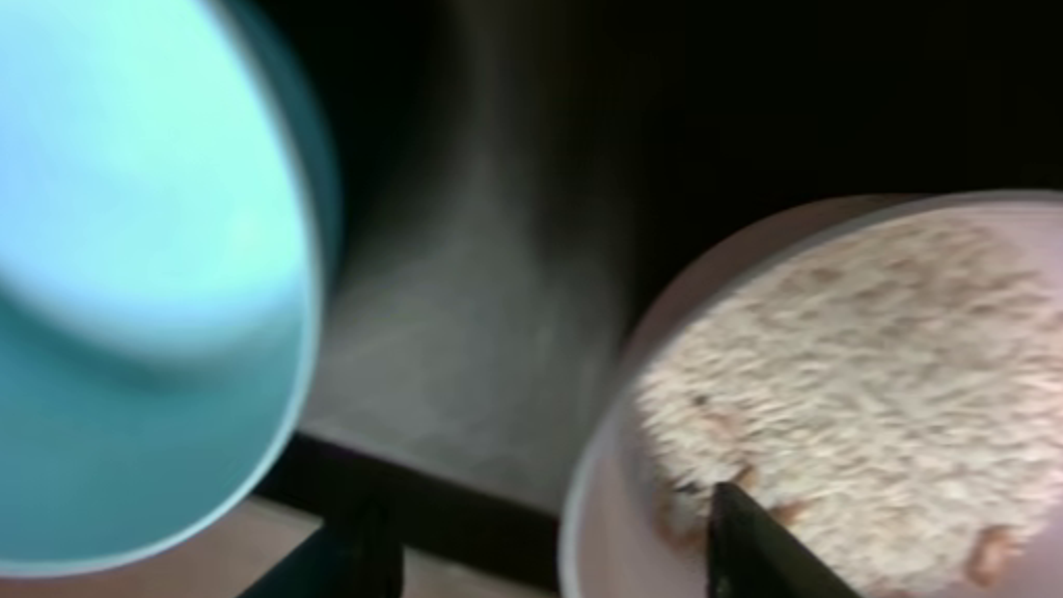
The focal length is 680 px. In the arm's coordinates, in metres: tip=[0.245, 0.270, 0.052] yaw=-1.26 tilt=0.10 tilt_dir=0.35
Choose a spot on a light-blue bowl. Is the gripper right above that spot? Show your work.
Light-blue bowl: pixel (117, 225)
Going straight down, the gripper lands at: (548, 364)
Error right in the image ≈ -0.092 m
Error up in the image ≈ 0.032 m
Image right, in the arm's axes = (cos(yaw), sin(yaw)) = (cos(-1.26), sin(-1.26)) = (0.306, -0.952)
Image up, in the arm's axes = (-sin(yaw), cos(yaw)) = (0.952, 0.306)
Move = error right × image right + error up × image up = -0.092 × (0.306, -0.952) + 0.032 × (0.952, 0.306) = (0.002, 0.097) m
Target = tip + move = (0.245, 0.270) + (0.002, 0.097) = (0.247, 0.367) m
Distance to move = √(0.002² + 0.097²) = 0.097 m
Lined up (within 0.02 m)? 0.097 ≥ 0.02, so no
